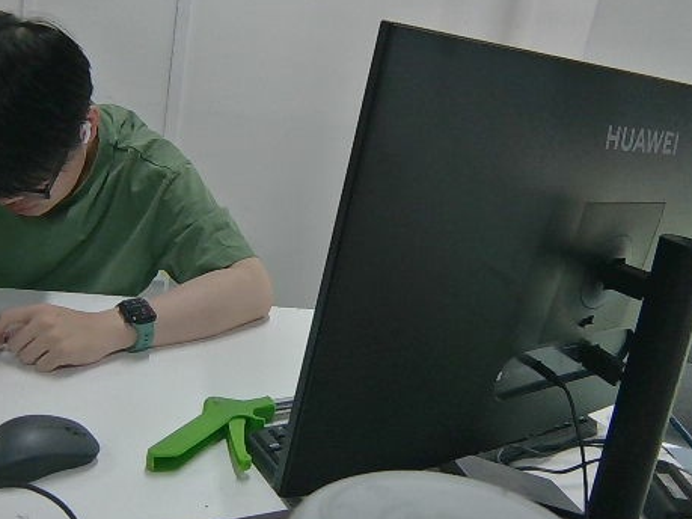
farther one between pixel (305,175) and pixel (478,249) ... Pixel (305,175)
depth reading for the monitor seen at (504,269) ... 494 millimetres
the monitor seen at (504,269) ↔ pixel (513,254) distance ... 12 millimetres
pixel (9,165) distance from lens ... 740 millimetres
